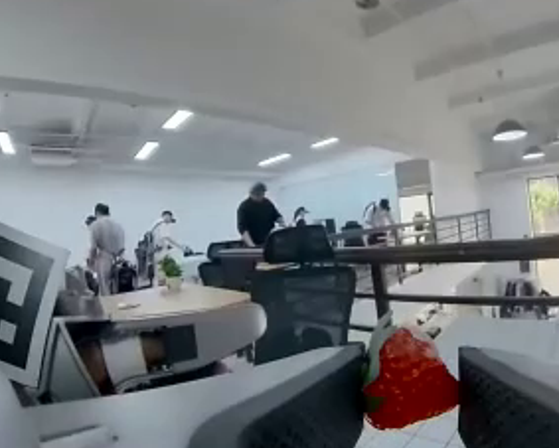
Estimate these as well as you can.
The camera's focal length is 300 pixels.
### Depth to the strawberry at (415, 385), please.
0.09 m

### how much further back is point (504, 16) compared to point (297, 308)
1.19 m

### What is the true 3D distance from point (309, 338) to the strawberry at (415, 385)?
1.29 m

